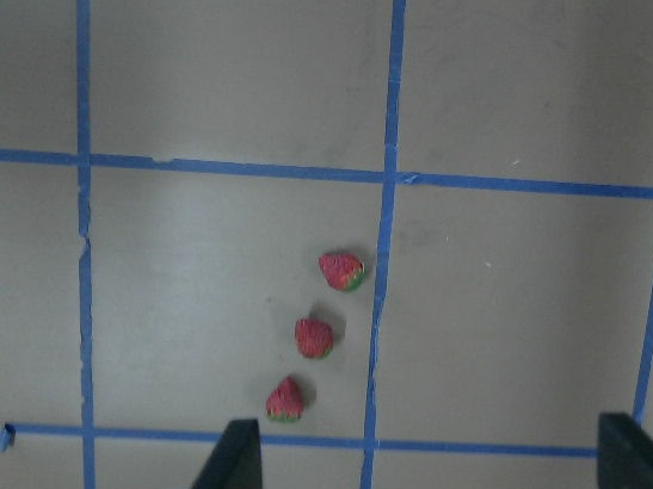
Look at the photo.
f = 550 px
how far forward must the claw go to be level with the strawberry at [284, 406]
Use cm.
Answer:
Approximately 28.4cm.
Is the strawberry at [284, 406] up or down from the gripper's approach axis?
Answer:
Shift down.
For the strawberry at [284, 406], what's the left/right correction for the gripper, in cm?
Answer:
9.7cm left, roughly.
